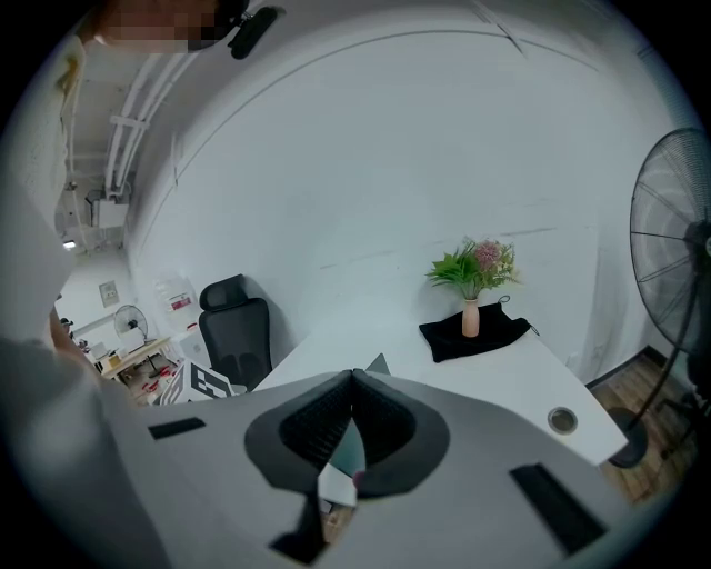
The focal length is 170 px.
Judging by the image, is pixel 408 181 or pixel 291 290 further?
pixel 291 290

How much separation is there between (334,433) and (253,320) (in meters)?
0.850

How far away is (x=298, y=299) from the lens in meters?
0.759

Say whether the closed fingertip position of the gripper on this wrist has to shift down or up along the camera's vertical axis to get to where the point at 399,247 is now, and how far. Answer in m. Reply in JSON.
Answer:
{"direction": "up", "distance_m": 0.197}

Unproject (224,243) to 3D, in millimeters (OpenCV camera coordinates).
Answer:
(-749, -251, 811)

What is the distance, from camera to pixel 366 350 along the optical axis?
55.8cm

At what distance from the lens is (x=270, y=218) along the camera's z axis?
0.691 metres

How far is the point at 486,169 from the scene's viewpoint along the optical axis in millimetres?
424

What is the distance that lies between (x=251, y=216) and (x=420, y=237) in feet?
2.551

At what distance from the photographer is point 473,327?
46.4 centimetres

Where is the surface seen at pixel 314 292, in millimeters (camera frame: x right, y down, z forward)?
(-176, 24, 725)

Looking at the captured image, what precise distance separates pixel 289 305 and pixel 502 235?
93.9 cm

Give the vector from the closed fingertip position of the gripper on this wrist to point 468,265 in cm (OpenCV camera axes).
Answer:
(33.7, -11.8, 32.6)

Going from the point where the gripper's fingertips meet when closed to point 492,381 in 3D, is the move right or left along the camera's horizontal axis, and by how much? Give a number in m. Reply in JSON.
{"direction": "right", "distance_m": 0.324}

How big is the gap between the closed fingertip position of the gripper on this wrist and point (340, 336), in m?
0.616

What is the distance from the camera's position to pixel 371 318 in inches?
26.97

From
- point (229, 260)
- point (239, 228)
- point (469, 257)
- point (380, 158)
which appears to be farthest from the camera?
point (229, 260)

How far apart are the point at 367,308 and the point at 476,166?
0.676 meters

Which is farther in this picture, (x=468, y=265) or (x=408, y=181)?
(x=408, y=181)

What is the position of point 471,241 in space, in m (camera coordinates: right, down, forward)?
(0.405, -0.158, 0.503)

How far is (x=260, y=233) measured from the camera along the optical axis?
72.6 cm

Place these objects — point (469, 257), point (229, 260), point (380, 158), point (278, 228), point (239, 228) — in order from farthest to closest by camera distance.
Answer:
point (229, 260) → point (239, 228) → point (278, 228) → point (380, 158) → point (469, 257)

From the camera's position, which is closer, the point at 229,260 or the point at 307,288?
the point at 307,288

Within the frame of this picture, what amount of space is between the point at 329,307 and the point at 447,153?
2.474ft

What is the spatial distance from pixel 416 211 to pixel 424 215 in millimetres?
33

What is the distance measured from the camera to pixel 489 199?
0.451 metres

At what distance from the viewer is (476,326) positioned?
1.517 feet
